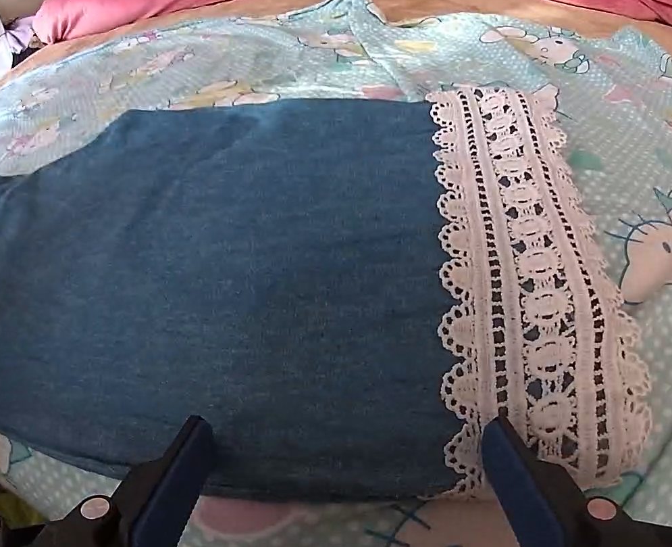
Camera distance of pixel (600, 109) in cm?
About 24.4 cm.
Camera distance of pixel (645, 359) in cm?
About 11.6 cm.
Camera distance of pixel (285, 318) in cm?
About 14.3 cm.
